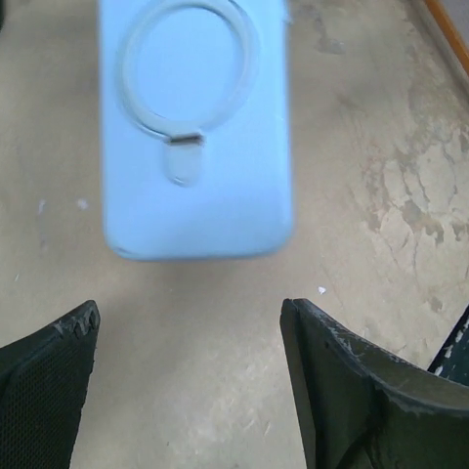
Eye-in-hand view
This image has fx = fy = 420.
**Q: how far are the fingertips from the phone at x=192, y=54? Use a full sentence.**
The gap from the gripper tips to the phone is around 9.3 cm.

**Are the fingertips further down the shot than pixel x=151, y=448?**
No.

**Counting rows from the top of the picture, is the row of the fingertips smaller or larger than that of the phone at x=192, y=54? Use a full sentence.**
The row number is larger for the fingertips.

